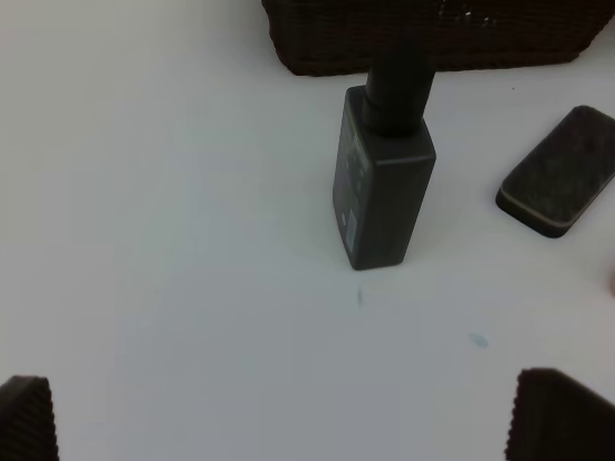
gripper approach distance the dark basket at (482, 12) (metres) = 0.384
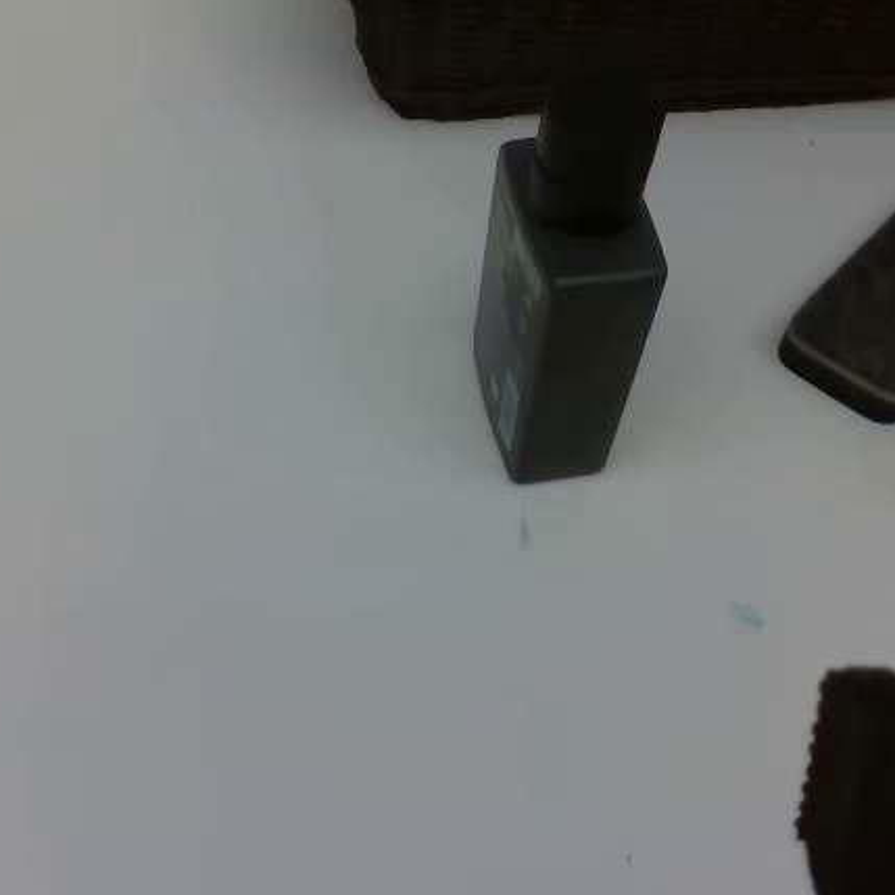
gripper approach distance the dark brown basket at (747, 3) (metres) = 0.384
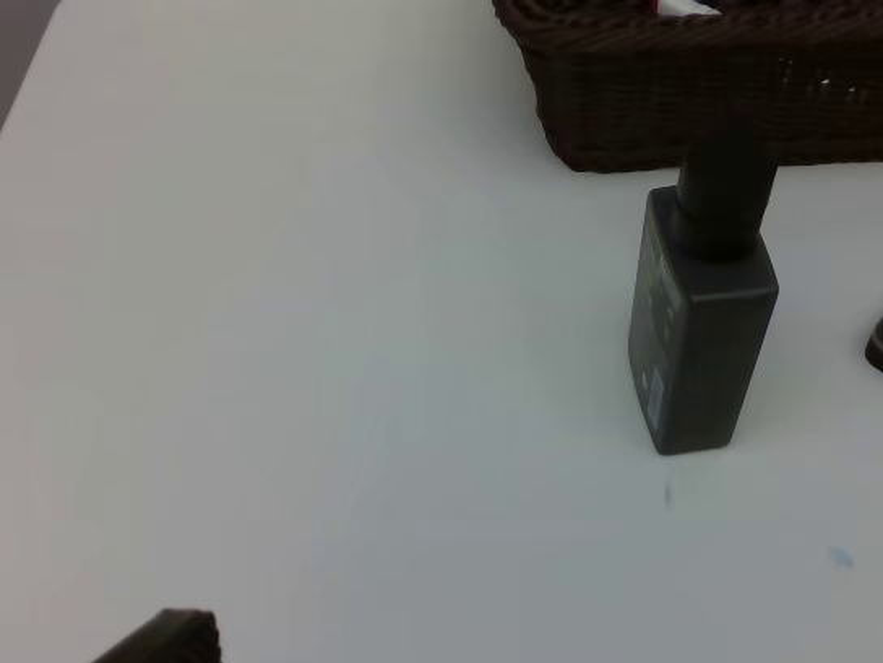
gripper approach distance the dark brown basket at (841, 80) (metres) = 0.384
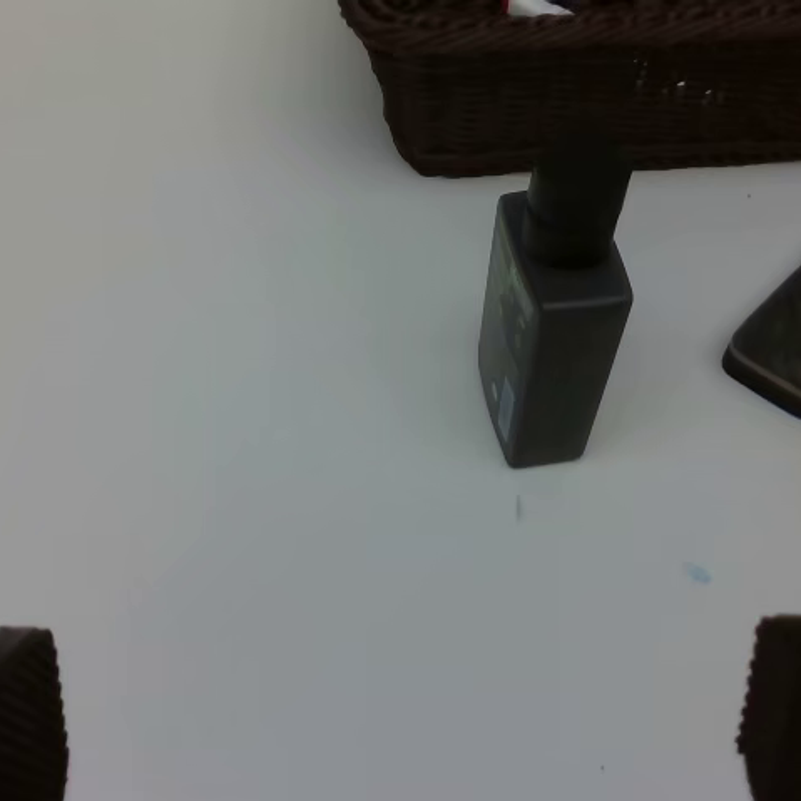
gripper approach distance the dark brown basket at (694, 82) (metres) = 0.384
